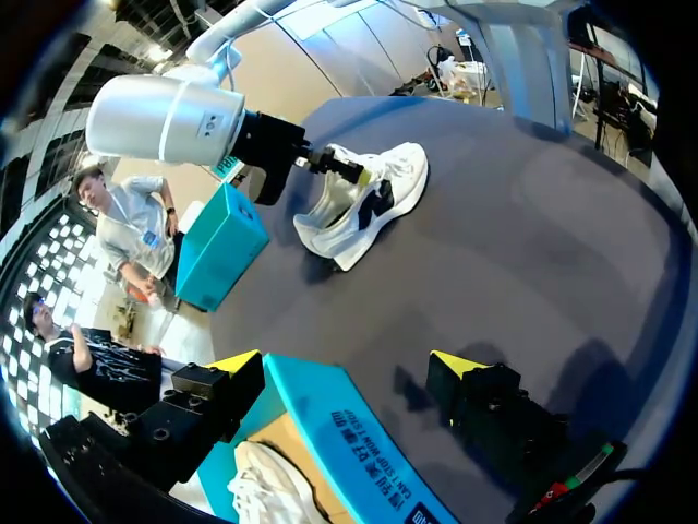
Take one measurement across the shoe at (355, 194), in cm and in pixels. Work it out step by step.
Physical span ~ 14.2 cm
Endpoints: (325, 179), (398, 216)
Apparent span = sqrt((398 - 325)**2 + (216 - 179)**2) = 82 px
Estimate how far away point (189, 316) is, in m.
2.74
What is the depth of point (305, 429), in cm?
16.8
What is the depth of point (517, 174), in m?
0.30
